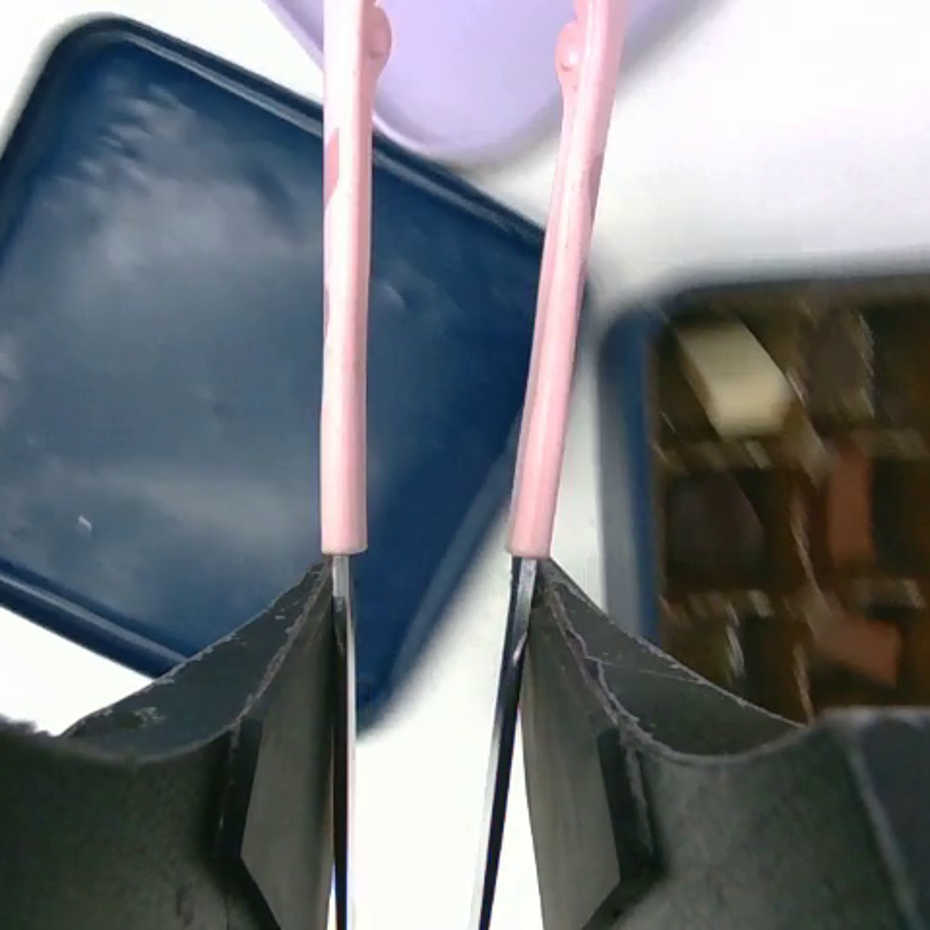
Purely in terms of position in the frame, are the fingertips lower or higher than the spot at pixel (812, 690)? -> higher
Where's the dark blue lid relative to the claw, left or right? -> left
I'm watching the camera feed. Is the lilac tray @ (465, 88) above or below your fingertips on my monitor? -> above
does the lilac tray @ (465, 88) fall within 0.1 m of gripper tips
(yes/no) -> no
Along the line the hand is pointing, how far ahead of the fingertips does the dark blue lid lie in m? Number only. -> 0.090
